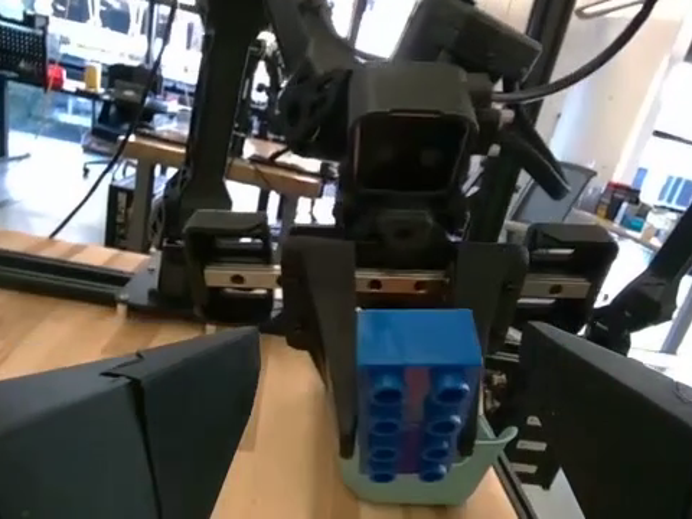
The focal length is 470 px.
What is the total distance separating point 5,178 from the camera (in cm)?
339.8

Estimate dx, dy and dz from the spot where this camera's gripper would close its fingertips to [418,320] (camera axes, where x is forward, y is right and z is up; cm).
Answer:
(2.2, 1.0, 0.3)

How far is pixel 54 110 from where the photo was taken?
12.419 ft

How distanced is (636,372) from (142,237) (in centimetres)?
199.8

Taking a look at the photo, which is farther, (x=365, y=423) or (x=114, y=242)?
(x=114, y=242)

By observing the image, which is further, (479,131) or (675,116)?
(675,116)

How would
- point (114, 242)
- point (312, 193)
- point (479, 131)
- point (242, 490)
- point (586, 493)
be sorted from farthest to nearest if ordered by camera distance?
point (114, 242) → point (312, 193) → point (242, 490) → point (479, 131) → point (586, 493)

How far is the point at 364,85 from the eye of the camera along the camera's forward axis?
7.40 inches

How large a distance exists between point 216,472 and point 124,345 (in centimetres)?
48.4

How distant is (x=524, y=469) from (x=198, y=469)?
0.743 metres

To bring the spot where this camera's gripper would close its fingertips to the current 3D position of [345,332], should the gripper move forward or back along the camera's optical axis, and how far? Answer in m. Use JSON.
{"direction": "forward", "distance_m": 0.061}

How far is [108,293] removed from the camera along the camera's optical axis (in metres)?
0.574

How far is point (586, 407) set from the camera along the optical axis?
80 millimetres

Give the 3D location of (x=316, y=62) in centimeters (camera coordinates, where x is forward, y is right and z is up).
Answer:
(31.8, -2.0, 13.4)

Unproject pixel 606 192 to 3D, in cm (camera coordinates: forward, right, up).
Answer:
(378.9, 212.9, 54.7)

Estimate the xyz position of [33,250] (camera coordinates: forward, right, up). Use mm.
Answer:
(653, -438, 13)

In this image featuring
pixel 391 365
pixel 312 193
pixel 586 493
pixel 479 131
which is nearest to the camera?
pixel 586 493

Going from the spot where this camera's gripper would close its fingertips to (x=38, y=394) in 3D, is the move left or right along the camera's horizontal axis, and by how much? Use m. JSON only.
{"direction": "left", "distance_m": 0.047}

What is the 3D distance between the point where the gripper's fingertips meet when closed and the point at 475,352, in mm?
28

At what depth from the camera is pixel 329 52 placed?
1.089 ft

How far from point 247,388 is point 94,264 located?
65.3 centimetres

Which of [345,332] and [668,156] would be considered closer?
[345,332]

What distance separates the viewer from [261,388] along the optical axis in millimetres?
492

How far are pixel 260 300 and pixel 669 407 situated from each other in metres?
0.182

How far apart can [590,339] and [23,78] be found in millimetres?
4064

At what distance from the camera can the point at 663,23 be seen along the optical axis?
3.769m

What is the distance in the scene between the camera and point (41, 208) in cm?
301.3
